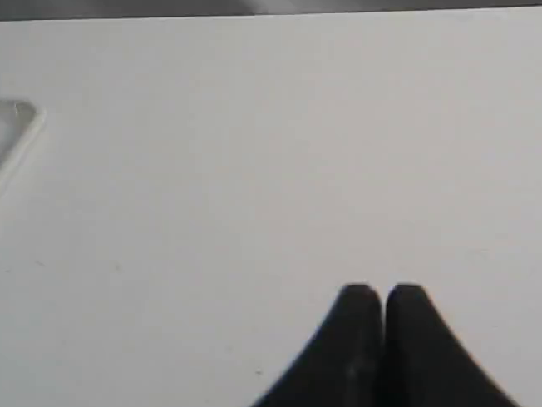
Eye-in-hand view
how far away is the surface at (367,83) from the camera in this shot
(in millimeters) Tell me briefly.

Close to 569 millimetres.

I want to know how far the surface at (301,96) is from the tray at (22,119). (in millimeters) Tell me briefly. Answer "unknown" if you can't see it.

Roughly 190 millimetres in a straight line.

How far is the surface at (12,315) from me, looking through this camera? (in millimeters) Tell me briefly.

Estimated at 376 millimetres.

